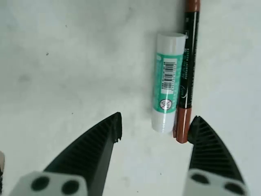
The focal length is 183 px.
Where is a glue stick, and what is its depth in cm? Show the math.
Location: (166, 81)
Edges: (158, 131), (172, 32)
Apparent span = √((172 - 158)² + (131 - 32)²) = 100 px
Physical span ≈ 9.2 cm
Depth = focal length × physical span / apparent span = 183 × 9.2 / 100 = 16.8 cm
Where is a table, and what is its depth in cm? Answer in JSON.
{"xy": [61, 61], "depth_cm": 16.6}
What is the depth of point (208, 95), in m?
0.184
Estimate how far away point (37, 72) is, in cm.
17.0
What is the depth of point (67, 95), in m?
0.180
